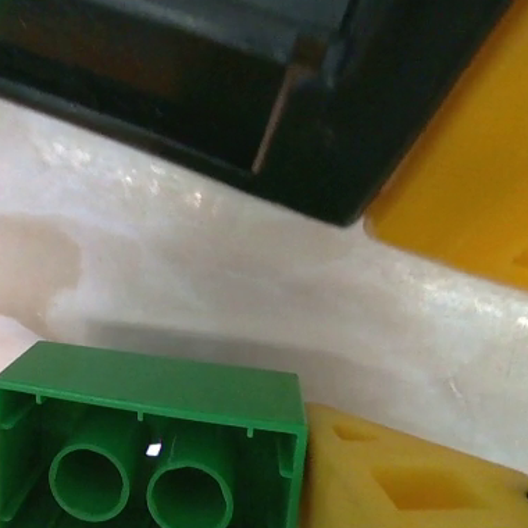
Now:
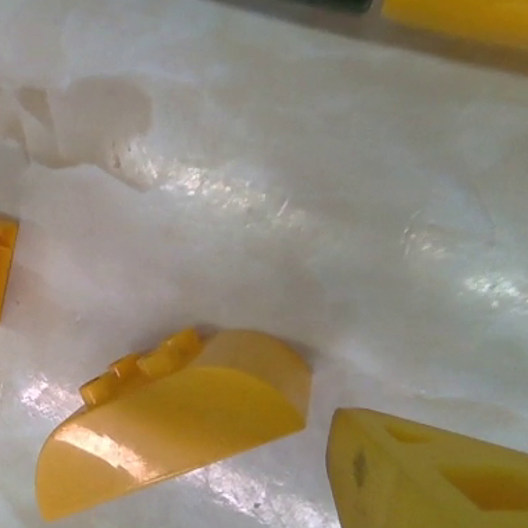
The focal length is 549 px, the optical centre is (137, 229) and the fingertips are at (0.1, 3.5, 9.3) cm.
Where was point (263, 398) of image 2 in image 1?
out of view
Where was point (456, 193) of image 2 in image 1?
[431, 385]
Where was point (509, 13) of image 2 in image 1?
[527, 274]
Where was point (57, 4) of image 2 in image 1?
out of view
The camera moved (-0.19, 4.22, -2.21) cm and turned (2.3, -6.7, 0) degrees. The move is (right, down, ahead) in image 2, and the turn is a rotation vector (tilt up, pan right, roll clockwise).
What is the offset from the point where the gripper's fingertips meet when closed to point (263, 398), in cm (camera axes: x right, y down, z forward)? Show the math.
In image 1: out of view, so can't triangulate
Estimated depth: about 10.4 cm
Right of the camera = (x - centre x) * depth / focal length = (263 - 137) * 10.4 / 549 = 2.4 cm
Down from the camera = (y - centre y) * depth / focal length = (398 - 229) * 10.4 / 549 = 3.2 cm
Offset = (right, down, depth) - fingertips = (2.4, 3.2, 10.4) - (0.1, 3.5, 9.3) = (2.3, -0.3, 1.1) cm
Would the fingertips close on that exact spot? maybe
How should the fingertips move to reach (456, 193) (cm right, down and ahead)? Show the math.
In image 1: (431, 385)
Lens distortion: small
Without the rotation = (431, 385) rotated by (-2.3, 6.7, 0) degrees = (524, 422)
Parallax in y = 422 - 193 = 229 px
Pixels from centre = 422 - 229 = 193 px
Depth = (focal length * move down - pixels from centre * move ahead) / parallax = (549 * 4.22 - 193 * (-2.21)) / 229 = (2316.78 - (-426.53)) / 229 = 2743.31 / 229 = 12.0 cm
Right of the camera = (x - centre x) * depth / focal length = (456 - 137) * 12.0 / 549 = 7.0 cm
Down from the camera = (y - centre y) * depth / focal length = (193 - 229) * 12.0 / 549 = -0.8 cm
Offset = (right, down, depth) - fingertips = (7.0, -0.8, 12.0) - (0.1, 3.5, 9.3) = (6.9, -4.3, 2.7) cm
Would the fingertips close on that exact spot? no
